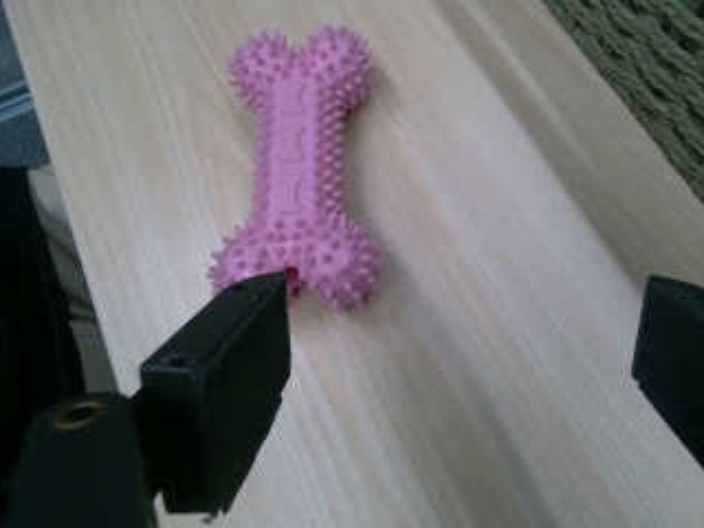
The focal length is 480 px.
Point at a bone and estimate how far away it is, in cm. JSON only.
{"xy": [295, 170], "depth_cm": 17.0}
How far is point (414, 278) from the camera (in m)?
0.18
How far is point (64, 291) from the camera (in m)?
0.29
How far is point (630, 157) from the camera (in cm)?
19.1
